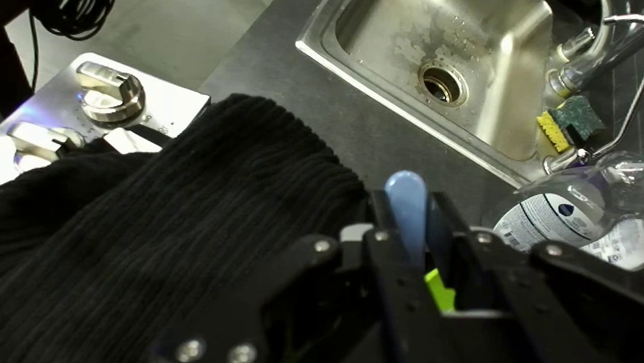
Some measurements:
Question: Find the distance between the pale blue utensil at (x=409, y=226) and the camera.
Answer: Around 6 in.

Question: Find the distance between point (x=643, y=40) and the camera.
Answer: Around 24 in.

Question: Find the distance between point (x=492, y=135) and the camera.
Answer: Around 30 in.

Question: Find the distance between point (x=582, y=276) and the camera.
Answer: Around 4 in.

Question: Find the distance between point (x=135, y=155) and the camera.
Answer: Around 10 in.

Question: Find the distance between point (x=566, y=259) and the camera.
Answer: Around 4 in.

